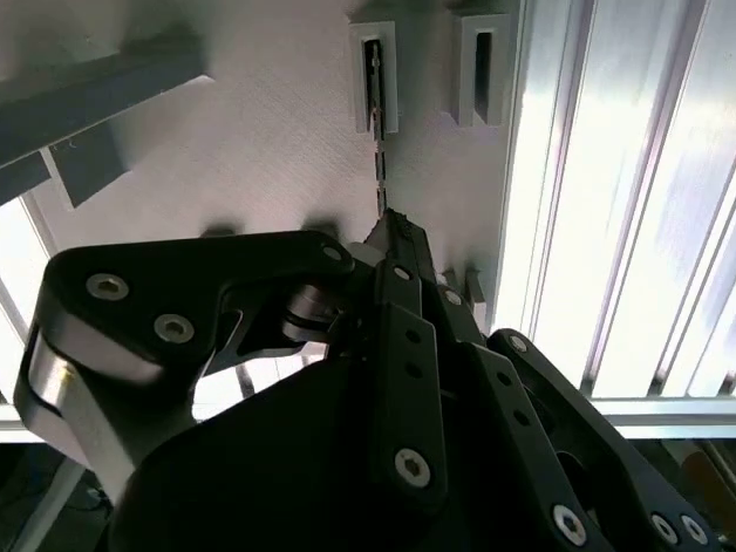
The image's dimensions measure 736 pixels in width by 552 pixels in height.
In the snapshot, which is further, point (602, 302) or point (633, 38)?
point (602, 302)

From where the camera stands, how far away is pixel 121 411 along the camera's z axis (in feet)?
0.234

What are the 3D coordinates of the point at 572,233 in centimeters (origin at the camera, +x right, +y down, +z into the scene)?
(9.4, -2.0, 21.4)

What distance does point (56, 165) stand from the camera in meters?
0.156

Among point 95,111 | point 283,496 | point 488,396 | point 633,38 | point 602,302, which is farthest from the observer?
point 602,302

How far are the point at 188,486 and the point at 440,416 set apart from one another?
0.133ft

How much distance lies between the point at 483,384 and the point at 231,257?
0.058 metres

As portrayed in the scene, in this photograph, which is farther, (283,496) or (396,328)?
(396,328)

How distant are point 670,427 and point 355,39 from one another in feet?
0.930

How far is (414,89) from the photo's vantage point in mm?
177

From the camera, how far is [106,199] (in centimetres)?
20.3

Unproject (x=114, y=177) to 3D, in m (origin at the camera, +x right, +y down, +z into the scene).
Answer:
(-0.104, -0.040, 0.188)

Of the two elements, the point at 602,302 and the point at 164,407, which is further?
the point at 602,302

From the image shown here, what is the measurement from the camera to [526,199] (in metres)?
0.206

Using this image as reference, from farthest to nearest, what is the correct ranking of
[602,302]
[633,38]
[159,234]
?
[602,302], [159,234], [633,38]

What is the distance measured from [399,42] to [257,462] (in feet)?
0.507

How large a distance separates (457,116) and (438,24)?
0.114 ft

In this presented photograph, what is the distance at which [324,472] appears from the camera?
0.220 ft

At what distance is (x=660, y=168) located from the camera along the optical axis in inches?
7.73

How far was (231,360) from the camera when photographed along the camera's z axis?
0.102 metres

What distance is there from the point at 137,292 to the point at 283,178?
0.126 metres

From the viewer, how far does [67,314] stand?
71 millimetres

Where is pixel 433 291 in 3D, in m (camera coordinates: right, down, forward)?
(0.018, 0.004, 0.130)
